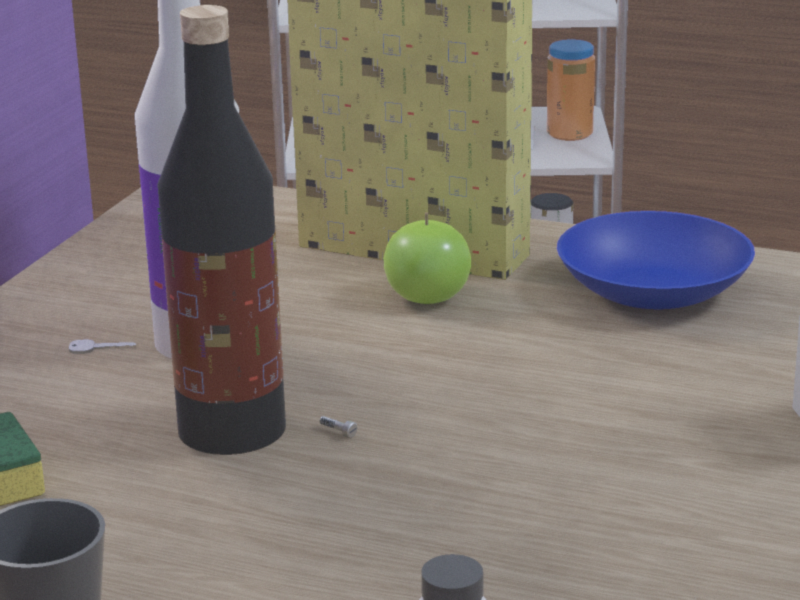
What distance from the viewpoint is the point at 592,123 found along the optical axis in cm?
299.0

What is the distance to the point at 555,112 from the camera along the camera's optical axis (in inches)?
116.82

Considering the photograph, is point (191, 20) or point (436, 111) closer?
point (191, 20)

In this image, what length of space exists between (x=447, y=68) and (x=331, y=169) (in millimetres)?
147

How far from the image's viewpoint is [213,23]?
3.727 ft

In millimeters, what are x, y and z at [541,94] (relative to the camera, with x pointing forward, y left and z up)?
(4004, -314, 455)

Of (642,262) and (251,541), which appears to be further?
(642,262)

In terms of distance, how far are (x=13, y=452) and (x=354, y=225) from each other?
1.447 ft

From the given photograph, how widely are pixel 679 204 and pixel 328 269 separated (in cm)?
197.0

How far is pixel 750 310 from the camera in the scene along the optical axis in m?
1.430

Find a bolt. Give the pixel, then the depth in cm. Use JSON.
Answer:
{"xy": [343, 427], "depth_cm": 125.1}

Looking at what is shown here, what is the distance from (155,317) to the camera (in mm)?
1374

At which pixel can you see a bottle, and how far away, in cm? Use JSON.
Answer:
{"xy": [220, 259], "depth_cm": 117.7}

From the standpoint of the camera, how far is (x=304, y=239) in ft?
5.118

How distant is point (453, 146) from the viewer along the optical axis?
146.3cm

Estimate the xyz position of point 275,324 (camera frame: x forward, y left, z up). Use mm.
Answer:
(1224, 84, -17)

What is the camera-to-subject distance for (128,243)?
158.1 cm

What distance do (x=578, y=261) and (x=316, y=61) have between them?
0.271m

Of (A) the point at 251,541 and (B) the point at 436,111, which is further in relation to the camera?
(B) the point at 436,111
